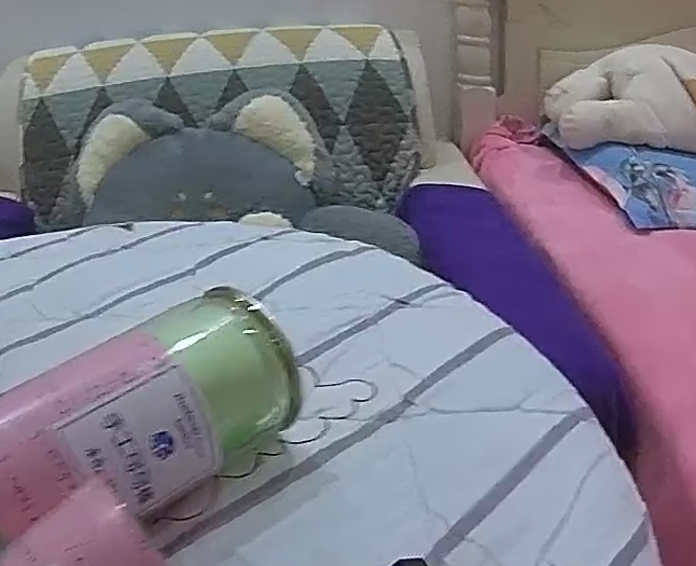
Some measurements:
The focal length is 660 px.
Prompt: Of the two, the spot at (148,234) and the spot at (128,445), which is closest to the camera?
Response: The spot at (128,445) is nearer the lens.

Prompt: What's the z-distance of the spot at (439,475) from the camera? (in centimetres)
Response: Somewhere near 26.4 centimetres.

Prompt: Depth reading at the spot at (529,526)? (in centimetres)
Response: Its depth is about 23.8 centimetres.

Prompt: I need to know: is the spot at (655,556) nearer the camera than the spot at (595,111) is? Yes or no?
Response: yes

Prompt: Check whether the distance from the camera to the spot at (150,70) is below 75 centimetres. Yes or no?
Response: no

Prompt: Now find how far the spot at (128,445) is from the spot at (150,70). (in centimetres)
Response: About 96.9 centimetres apart.

